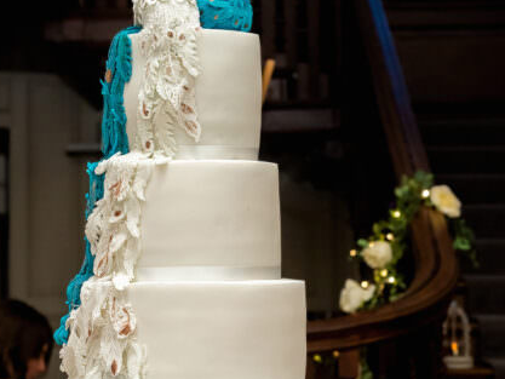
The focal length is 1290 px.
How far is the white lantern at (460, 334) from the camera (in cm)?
521.9
